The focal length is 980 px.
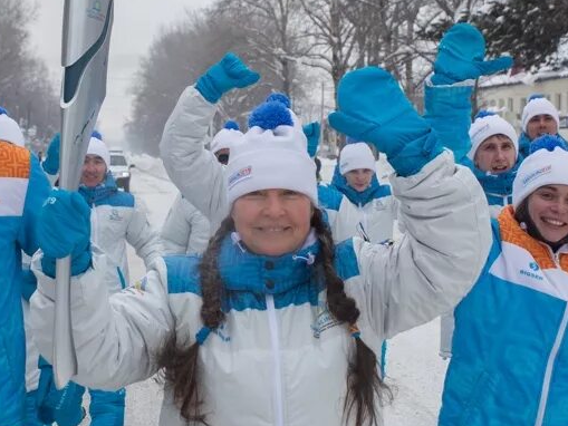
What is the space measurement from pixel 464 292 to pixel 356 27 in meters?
35.6

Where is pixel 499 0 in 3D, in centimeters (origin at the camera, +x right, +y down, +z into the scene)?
(561, -554, 2601)

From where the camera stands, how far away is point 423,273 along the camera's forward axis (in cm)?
262

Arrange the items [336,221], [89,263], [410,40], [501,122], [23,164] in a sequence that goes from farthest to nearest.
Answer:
[410,40] > [336,221] > [501,122] > [23,164] > [89,263]

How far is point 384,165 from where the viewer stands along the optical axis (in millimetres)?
34549

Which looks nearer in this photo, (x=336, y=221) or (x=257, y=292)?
(x=257, y=292)

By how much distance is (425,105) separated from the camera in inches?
115

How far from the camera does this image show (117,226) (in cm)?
660

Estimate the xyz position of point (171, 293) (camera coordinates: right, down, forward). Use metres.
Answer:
(-0.31, 0.22, 2.63)

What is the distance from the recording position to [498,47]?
26.4 metres

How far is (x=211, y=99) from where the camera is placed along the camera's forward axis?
137 inches

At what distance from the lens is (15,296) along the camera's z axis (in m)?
3.24

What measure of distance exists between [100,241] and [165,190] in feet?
111

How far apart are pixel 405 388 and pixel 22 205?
18.6ft

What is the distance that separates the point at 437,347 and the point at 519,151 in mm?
4664

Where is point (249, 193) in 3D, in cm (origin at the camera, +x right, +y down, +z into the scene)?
(-9, -5, 265)

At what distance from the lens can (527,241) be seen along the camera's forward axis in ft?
11.8

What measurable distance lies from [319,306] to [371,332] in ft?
0.67

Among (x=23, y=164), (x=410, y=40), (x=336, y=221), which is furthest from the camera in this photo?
(x=410, y=40)

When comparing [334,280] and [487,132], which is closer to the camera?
[334,280]

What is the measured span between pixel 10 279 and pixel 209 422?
42.0 inches

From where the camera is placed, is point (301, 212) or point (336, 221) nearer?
point (301, 212)

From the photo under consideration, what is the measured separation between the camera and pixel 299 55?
136ft
